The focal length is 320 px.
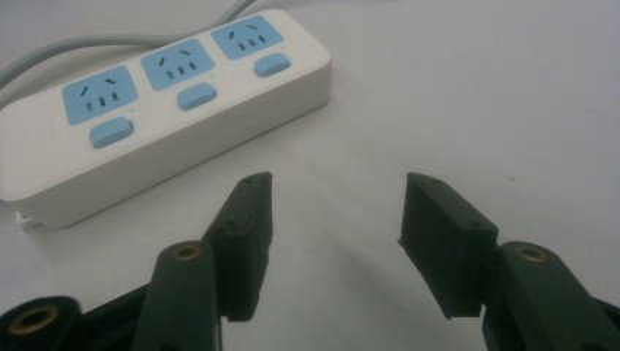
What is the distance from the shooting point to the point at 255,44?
17.9 cm

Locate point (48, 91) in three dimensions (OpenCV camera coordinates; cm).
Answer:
(-13.8, -4.4, 16.7)

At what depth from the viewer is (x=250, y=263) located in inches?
2.79

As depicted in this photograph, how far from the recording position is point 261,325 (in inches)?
4.94

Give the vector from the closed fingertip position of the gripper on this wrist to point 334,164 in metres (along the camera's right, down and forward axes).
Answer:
(0.004, -0.012, 0.054)

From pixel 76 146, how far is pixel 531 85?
24.8 centimetres

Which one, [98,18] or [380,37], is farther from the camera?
[98,18]

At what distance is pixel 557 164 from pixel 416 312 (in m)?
0.107

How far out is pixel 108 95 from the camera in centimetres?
16.1

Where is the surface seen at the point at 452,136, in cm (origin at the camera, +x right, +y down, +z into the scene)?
(7.8, -2.1, 17.2)

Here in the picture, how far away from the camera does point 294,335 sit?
0.123 metres

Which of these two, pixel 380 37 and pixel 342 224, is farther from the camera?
pixel 380 37

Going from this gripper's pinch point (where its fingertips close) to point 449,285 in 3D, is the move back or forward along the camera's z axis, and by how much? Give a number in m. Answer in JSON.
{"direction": "back", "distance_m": 0.038}

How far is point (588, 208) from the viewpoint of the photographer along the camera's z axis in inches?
5.69

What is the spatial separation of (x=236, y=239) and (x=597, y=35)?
0.274 m

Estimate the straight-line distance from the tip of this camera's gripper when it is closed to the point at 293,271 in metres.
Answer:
0.045

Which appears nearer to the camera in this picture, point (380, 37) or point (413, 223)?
point (413, 223)

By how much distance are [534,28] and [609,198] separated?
0.448 feet

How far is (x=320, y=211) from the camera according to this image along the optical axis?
0.497 feet

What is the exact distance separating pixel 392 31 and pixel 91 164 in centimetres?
20.5

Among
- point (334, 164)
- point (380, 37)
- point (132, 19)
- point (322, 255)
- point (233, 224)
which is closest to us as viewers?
point (233, 224)

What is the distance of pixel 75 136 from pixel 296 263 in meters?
0.118

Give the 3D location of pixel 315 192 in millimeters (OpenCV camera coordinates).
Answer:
(3, 8, 157)

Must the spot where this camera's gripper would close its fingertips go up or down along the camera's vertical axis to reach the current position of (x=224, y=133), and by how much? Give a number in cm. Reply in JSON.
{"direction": "up", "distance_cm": 2.8}

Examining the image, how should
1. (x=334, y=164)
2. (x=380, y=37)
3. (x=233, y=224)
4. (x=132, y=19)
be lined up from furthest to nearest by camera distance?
(x=132, y=19) > (x=380, y=37) > (x=334, y=164) > (x=233, y=224)

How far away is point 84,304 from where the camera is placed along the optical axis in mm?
133

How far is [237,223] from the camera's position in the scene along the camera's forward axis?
0.239 ft
